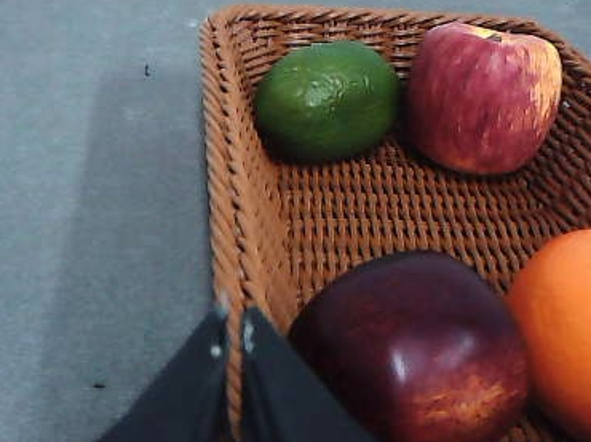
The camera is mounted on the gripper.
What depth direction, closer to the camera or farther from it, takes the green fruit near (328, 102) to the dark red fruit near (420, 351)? Closer.
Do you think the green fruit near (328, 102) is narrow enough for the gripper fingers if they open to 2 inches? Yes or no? No.
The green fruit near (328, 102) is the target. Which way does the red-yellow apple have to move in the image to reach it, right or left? Left.
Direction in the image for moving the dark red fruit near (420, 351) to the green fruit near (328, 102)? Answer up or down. Up.
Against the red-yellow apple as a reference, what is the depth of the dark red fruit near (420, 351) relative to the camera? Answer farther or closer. Closer.
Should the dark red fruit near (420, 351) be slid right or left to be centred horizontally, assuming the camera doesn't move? Left.
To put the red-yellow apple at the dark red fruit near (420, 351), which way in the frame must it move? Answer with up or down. Down.
